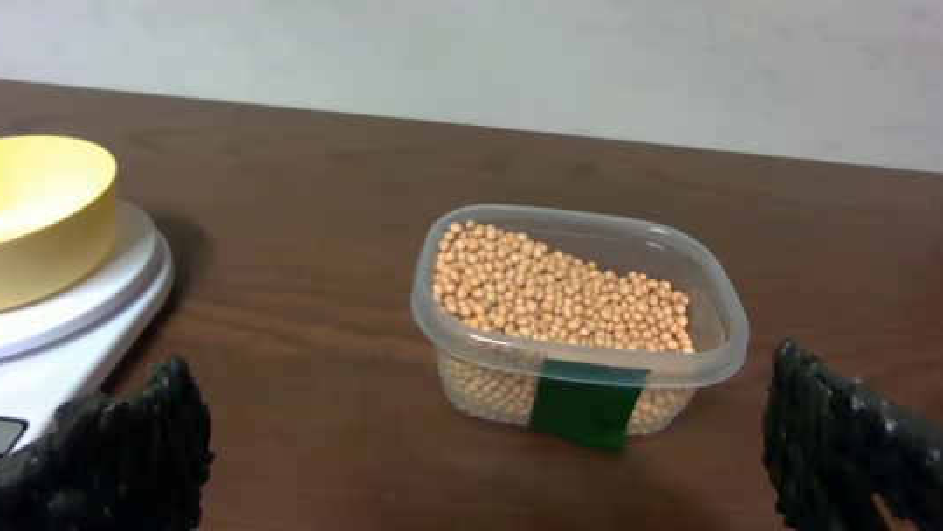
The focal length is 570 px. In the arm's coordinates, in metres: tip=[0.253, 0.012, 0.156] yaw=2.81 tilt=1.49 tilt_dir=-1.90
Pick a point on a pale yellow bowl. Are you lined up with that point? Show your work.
Pale yellow bowl: at (4, 220)
Where the gripper would land if lowered vertically: below the image
Offset right in the image ≈ -0.265 m
Offset up in the image ≈ 0.211 m
Image right, in the arm's axes = (cos(yaw), sin(yaw)) = (cos(2.81), sin(2.81)) = (-0.946, 0.326)
Image up, in the arm's axes = (-sin(yaw), cos(yaw)) = (-0.326, -0.946)
Move = offset right * image right + offset up * image up = -0.265 * (-0.946, 0.326) + 0.211 * (-0.326, -0.946) = (0.182, -0.286) m
Target = tip + move = (0.253, 0.012) + (0.182, -0.286) = (0.435, -0.274) m
Distance to move = sqrt(0.182^2 + (-0.286)^2) = 0.339 m
Lined up (within 0.02 m)? 0.339 >= 0.02, so no
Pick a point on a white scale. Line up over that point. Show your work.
White scale: at (41, 331)
Where the gripper would land if lowered vertically: below the image
Offset right in the image ≈ -0.202 m
Offset up in the image ≈ 0.141 m
Image right, in the arm's axes = (cos(yaw), sin(yaw)) = (cos(2.81), sin(2.81)) = (-0.946, 0.326)
Image up, in the arm's axes = (-sin(yaw), cos(yaw)) = (-0.326, -0.946)
Move = offset right * image right + offset up * image up = -0.202 * (-0.946, 0.326) + 0.141 * (-0.326, -0.946) = (0.145, -0.199) m
Target = tip + move = (0.253, 0.012) + (0.145, -0.199) = (0.398, -0.187) m
Distance to move = sqrt(0.145^2 + (-0.199)^2) = 0.246 m
Already lined up (within 0.02 m)? 0.246 >= 0.02, so no
